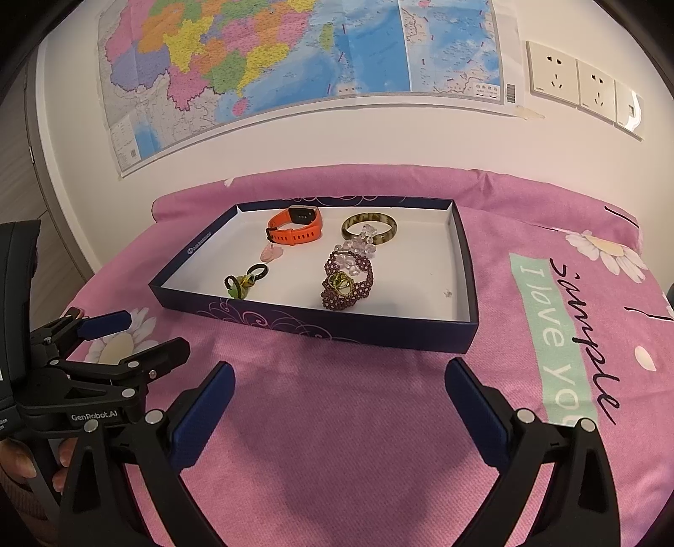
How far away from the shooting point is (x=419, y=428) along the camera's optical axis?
12.5cm

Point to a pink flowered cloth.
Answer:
[337,442]

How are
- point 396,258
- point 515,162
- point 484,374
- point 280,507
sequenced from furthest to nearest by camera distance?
point 515,162 → point 396,258 → point 484,374 → point 280,507

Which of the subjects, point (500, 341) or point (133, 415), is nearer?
point (133, 415)

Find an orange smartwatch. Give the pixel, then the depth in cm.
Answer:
(297, 230), 27.3 cm

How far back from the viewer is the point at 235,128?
0.367m

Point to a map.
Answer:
[295,63]

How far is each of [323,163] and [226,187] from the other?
0.645 feet

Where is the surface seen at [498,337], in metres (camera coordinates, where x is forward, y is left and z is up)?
(0.160, -0.117, -0.033)

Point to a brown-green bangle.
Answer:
(383,238)

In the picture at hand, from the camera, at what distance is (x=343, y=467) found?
0.115m

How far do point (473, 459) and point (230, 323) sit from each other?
205 millimetres

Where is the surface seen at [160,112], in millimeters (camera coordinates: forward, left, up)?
(356, 386, 390)

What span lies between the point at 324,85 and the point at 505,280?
35.2 cm

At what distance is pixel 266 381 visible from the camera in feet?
0.536

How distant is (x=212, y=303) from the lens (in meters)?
0.195

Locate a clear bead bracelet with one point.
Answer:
[358, 248]

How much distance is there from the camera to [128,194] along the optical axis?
1.798ft

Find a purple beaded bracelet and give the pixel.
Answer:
(348, 282)

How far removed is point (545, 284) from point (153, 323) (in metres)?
0.394

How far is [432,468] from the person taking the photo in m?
0.106

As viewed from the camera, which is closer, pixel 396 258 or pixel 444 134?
pixel 396 258

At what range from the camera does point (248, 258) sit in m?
0.278
